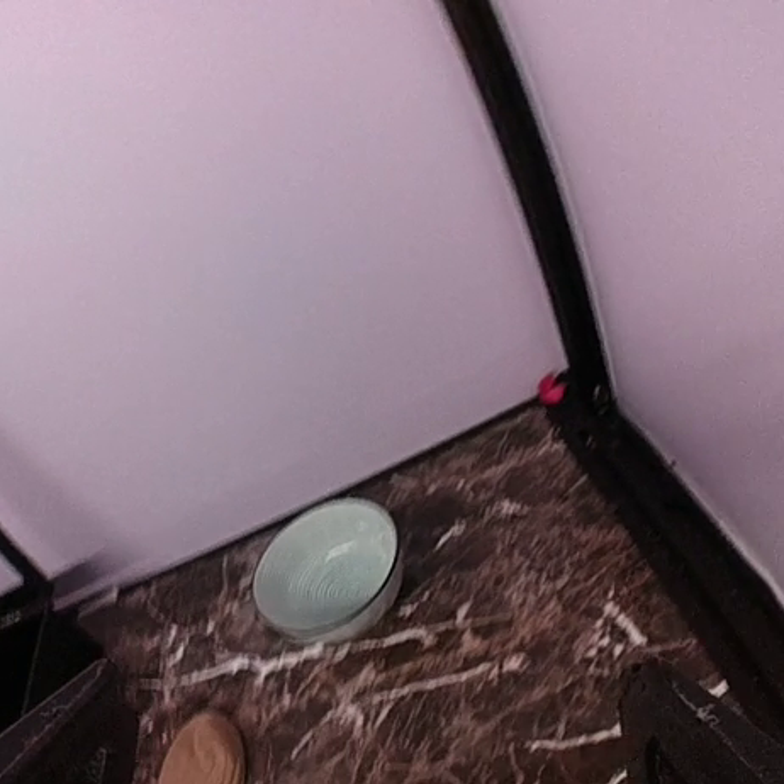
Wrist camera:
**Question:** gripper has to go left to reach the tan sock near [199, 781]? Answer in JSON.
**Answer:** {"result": true}

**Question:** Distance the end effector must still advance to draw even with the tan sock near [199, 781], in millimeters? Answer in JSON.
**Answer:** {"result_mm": 128}

